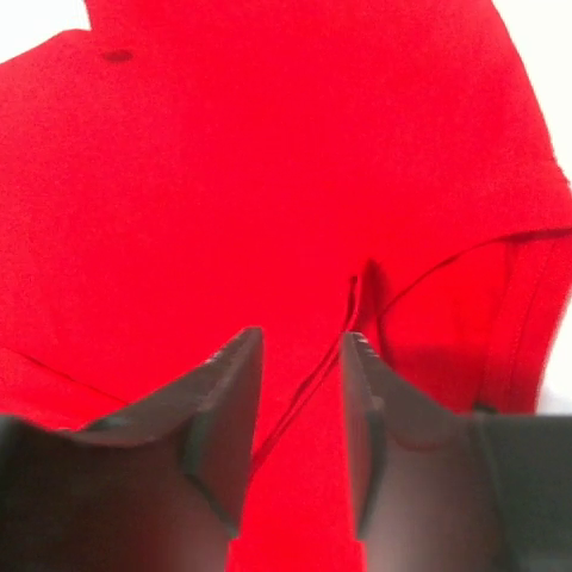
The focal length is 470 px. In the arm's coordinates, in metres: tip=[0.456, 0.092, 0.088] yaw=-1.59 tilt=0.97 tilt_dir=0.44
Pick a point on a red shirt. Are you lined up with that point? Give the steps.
Red shirt: pixel (237, 167)
Going straight down, the gripper lands at: (390, 324)
Error right in the picture ≈ -0.086 m
Error up in the picture ≈ 0.077 m
Picture right, in the arm's axes = (cos(yaw), sin(yaw)) = (cos(-1.59), sin(-1.59)) = (-0.019, -1.000)
Picture up, in the arm's axes = (-sin(yaw), cos(yaw)) = (1.000, -0.019)
Move = error right · picture right + error up · picture up = -0.086 · (-0.019, -1.000) + 0.077 · (1.000, -0.019) = (0.079, 0.085) m
Goal = tip + move = (0.456, 0.092) + (0.079, 0.085) = (0.535, 0.177) m
Length of the move = √(0.079² + 0.085²) = 0.116 m
Lined up (within 0.02 m)? 0.116 ≥ 0.02, so no
